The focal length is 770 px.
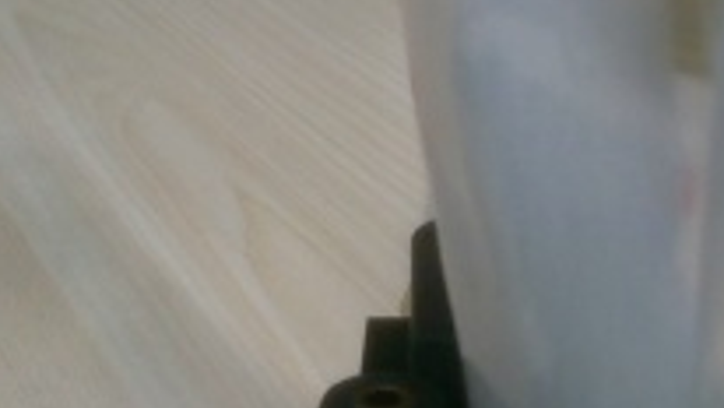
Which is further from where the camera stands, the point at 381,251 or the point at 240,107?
the point at 240,107

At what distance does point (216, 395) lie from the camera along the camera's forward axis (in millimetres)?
195

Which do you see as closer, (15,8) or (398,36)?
(15,8)

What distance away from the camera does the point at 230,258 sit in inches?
9.47

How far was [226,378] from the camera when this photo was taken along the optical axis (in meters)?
0.200

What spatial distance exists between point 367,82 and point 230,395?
20.0cm

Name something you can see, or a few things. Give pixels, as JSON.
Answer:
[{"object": "pouch", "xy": [666, 156]}]

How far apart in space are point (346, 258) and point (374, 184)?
0.048 metres

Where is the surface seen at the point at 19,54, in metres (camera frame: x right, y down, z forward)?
(-0.140, -0.061, 0.326)

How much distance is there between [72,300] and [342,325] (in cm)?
7.4

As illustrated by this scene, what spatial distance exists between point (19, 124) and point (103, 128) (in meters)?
0.028

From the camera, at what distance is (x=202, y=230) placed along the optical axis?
0.819 ft

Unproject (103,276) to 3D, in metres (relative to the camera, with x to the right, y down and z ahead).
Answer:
(-0.073, 0.021, 0.225)

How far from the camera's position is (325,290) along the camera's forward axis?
0.772 feet

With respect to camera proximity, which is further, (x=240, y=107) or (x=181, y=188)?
(x=240, y=107)

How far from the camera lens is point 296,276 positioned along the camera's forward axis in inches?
9.38

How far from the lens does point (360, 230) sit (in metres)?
0.264

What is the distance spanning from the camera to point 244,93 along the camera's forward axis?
333 mm
